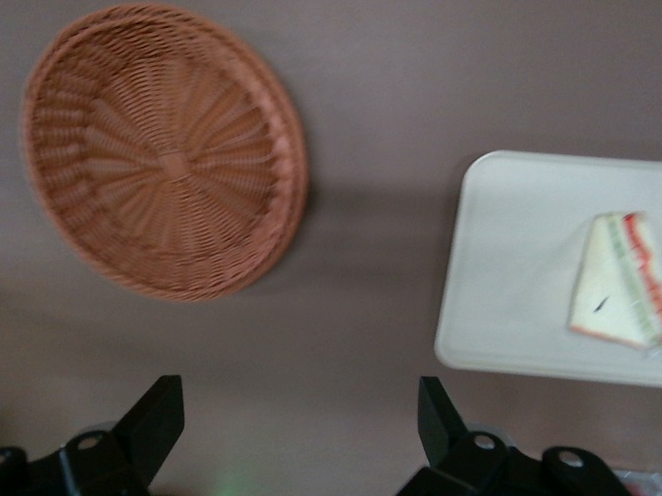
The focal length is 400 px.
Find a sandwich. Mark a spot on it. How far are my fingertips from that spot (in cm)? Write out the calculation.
Where the fingertips would meet: pixel (304, 381), depth ~ 16.3 cm
Sandwich: pixel (621, 280), depth ~ 44.8 cm
Forward = object depth - fingertip depth = 44.8 - 16.3 = 28.5 cm
Right of the fingertips ~ 33.5 cm
Down from the fingertips ~ -2.2 cm
Total distance = sqrt(forward**2 + right**2 + down**2) = sqrt(28.5**2 + 33.5**2 + (-2.2)**2) = 44.0 cm
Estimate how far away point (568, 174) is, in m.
0.430
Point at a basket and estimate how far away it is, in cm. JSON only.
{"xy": [164, 147], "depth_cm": 43.6}
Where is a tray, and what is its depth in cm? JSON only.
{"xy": [508, 270], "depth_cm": 46.9}
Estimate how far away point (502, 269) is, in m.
0.469
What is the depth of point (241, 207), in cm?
45.5
